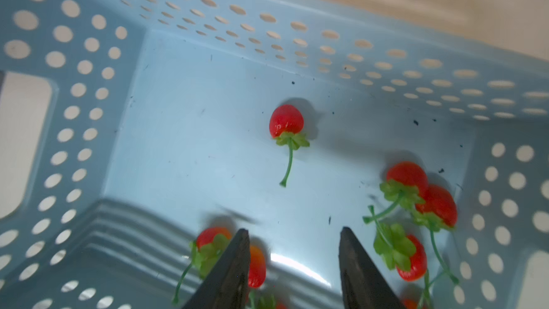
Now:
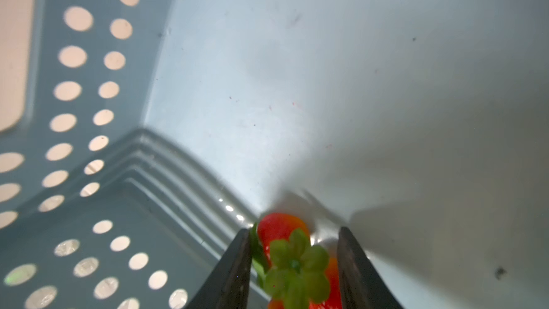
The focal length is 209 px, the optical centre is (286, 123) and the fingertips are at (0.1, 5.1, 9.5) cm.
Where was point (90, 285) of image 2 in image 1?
out of view
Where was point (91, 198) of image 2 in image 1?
[58, 265]
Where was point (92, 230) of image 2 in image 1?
[61, 290]
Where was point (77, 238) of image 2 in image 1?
[49, 297]
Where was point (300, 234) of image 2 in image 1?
[220, 236]
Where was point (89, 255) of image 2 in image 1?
[62, 306]
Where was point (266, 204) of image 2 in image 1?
[202, 226]
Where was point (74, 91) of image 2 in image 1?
[57, 180]
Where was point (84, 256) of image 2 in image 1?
[58, 308]
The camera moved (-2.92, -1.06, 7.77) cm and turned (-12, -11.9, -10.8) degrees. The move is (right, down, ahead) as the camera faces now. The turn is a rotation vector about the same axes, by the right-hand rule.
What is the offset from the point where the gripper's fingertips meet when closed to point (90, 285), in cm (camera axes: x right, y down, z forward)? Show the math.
In image 1: out of view, so can't triangulate
Depth by eye ≈ 9.9 cm
Right of the camera ≈ -9.4 cm
Down from the camera ≈ 7.2 cm
Offset = (right, down, depth) - fingertips = (-9.4, 7.2, 9.9) - (0.1, 5.1, 9.5) = (-9.5, 2.1, 0.4) cm
Would the fingertips close on that exact spot? no
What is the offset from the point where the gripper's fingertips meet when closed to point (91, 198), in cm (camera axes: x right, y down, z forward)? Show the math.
In image 1: (58, 265)
Lens distortion: small
Corrected for the turn = (58, 265) rotated by (12, 11.9, 10.8) degrees = (137, 162)
Disparity in x = 137 - 91 = 46 px
Pixels from centre = 137 - 286 = -149 px
Depth = (focal length · move right - pixels from centre · move ahead) / disparity = (209 · (-2.92) - (-149) · 7.77) / 46 = (-610.28 - (-1157.73)) / 46 = 547.45 / 46 = 11.9 cm
Right of the camera ≈ -11.2 cm
Down from the camera ≈ 4.0 cm
Offset = (right, down, depth) - fingertips = (-11.2, 4.0, 11.9) - (0.1, 5.1, 9.5) = (-11.3, -1.1, 2.4) cm
Would the fingertips close on that exact spot? no
